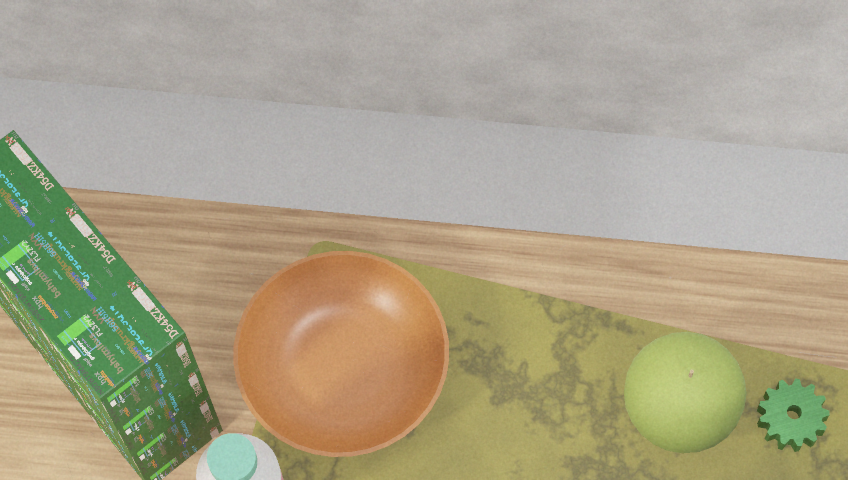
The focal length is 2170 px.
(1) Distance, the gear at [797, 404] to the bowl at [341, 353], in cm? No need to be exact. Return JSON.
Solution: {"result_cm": 31}
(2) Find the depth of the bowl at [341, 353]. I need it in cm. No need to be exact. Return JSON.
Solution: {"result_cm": 148}
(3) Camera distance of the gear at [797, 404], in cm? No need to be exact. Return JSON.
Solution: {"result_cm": 145}
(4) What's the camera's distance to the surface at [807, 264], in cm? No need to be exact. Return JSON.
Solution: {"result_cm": 151}
